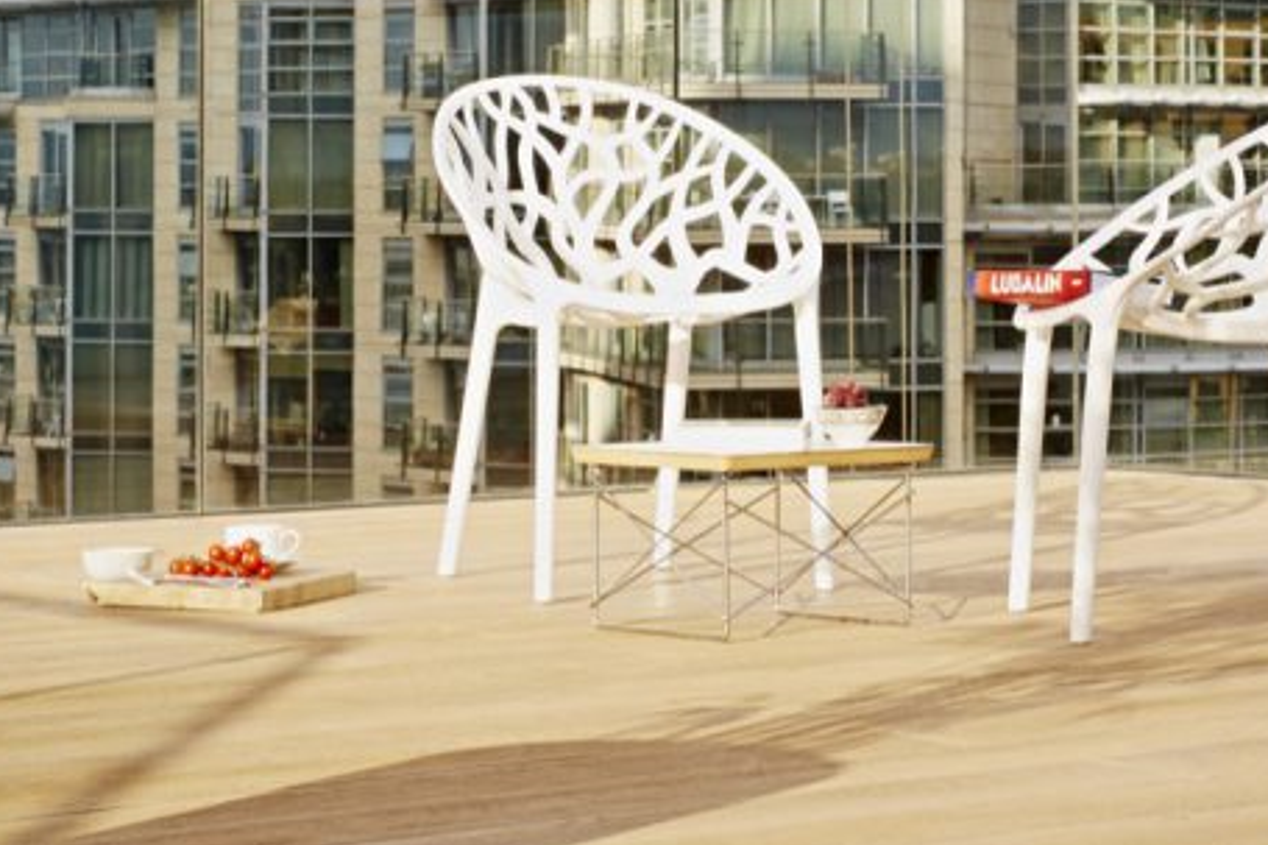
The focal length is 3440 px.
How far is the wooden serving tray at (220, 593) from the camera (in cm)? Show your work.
Opposite edges: (87, 601), (358, 586)
Real span ~ 37.8 cm
Span in the image = sqrt((358 - 87)**2 + (601 - 586)**2) = 271 px
Depth = focal length * real span / span in the image = 3440 * 37.8 / 271 = 479.8 cm
